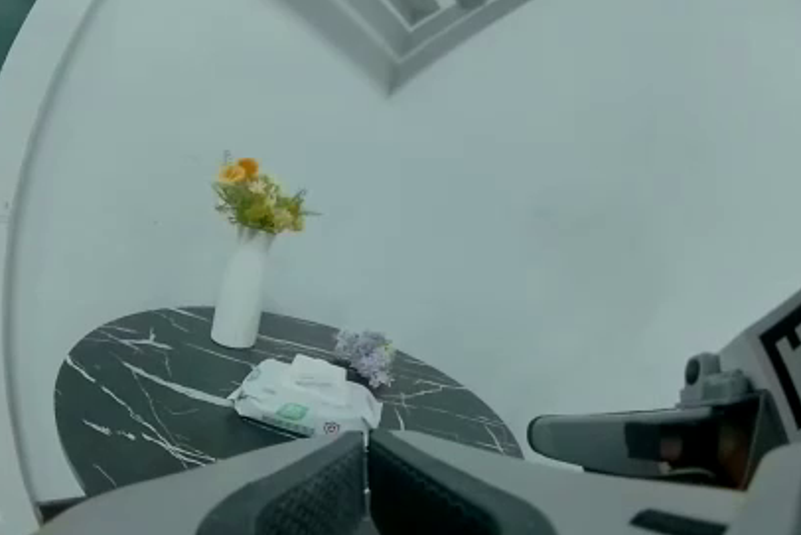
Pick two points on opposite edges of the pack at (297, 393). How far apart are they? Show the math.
Physical size ≈ 19.0 cm
Endpoints: (245, 379), (380, 417)
Size in the image = √((380 − 245)² + (417 − 379)²) = 140 px
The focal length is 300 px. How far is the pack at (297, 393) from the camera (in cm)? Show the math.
Distance = focal length × physical size / size in the image = 300 × 19.0 / 140 = 40.7 cm
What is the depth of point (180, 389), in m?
0.36
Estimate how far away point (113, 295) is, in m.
0.57
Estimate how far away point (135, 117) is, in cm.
49.4
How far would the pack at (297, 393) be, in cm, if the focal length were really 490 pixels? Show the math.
Distance = focal length × physical size / size in the image = 490 × 19.0 / 140 = 66.5 cm
